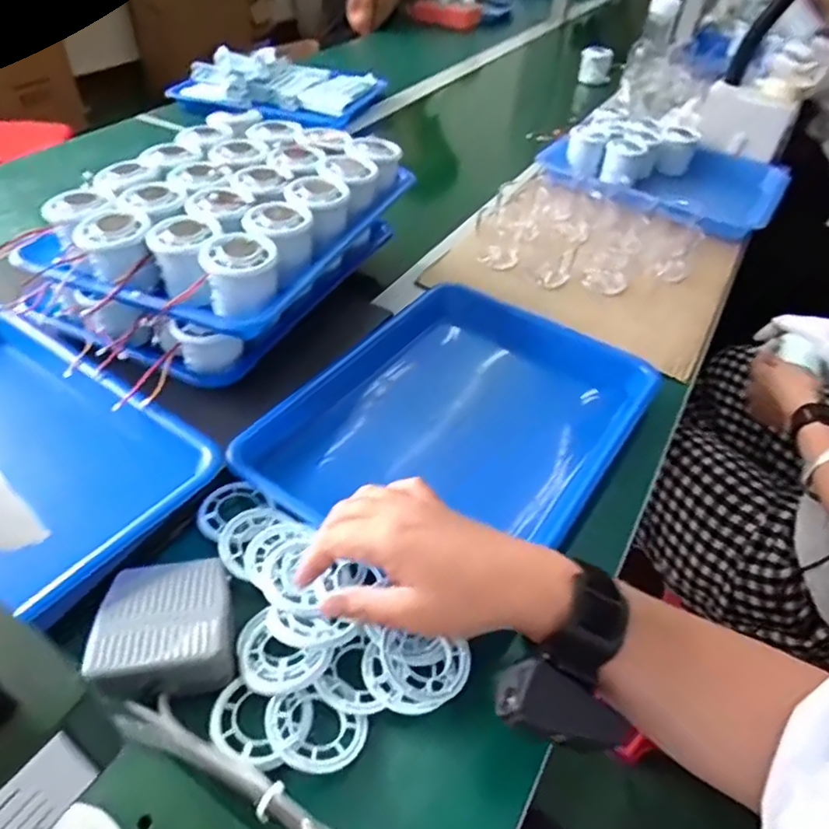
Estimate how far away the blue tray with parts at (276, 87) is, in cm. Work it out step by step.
Endpoints: (189, 72), (380, 95)
True span ≈ 33.9 cm
Span in the image = √((380 - 189)² + (95 - 72)²) = 192 px
Focal length ≈ 610 px
Depth = focal length × true span / span in the image = 610 × 33.9 / 192 = 107.7 cm
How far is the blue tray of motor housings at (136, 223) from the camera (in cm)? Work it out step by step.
Endpoints: (10, 262), (413, 176)
True span ≈ 39.6 cm
Span in the image = √((413 - 10)² + (262 - 176)²) = 412 px
Depth = focal length × true span / span in the image = 610 × 39.6 / 412 = 58.6 cm
